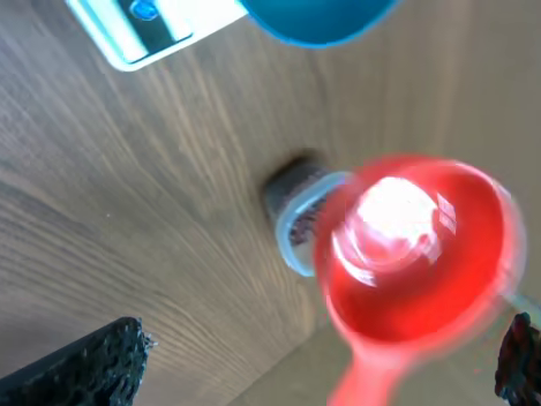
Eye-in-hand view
Can you tell me how I should move the hand, sideways, vertically and forward or back, to get to the blue bowl at [312, 23]?
[A] left by 1.1 cm / down by 7.3 cm / forward by 22.2 cm [B] left by 1.1 cm / up by 7.3 cm / forward by 22.2 cm
B
